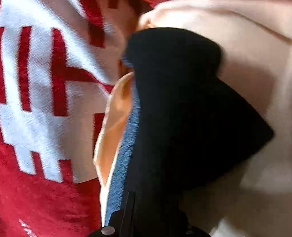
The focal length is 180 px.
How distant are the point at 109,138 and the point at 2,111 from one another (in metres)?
0.178

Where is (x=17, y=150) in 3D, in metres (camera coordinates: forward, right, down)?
(0.229, -0.209, 0.042)

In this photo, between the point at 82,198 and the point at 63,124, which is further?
the point at 82,198

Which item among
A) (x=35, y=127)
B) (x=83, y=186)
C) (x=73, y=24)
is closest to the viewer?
(x=73, y=24)

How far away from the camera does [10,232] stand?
1.182 ft

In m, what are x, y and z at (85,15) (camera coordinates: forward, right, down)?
(0.167, -0.067, -0.120)

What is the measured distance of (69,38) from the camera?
0.577 ft

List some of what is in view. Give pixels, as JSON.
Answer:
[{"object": "waistband", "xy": [125, 152]}, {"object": "pants", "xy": [179, 117]}]

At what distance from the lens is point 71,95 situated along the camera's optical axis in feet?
0.691

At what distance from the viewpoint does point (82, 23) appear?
0.171m

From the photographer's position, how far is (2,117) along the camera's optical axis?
0.207m

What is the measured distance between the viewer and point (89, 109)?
8.98 inches

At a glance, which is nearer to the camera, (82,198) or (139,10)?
(139,10)

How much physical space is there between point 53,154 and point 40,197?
126mm

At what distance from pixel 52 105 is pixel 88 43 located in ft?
0.301

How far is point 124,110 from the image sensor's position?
21.5cm

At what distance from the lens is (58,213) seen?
0.291 m

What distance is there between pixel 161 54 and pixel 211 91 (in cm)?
4.6
